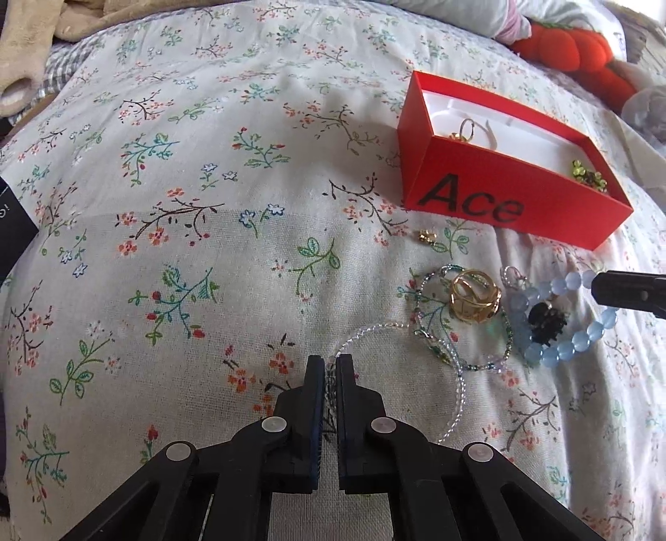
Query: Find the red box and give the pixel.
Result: (x=491, y=195)
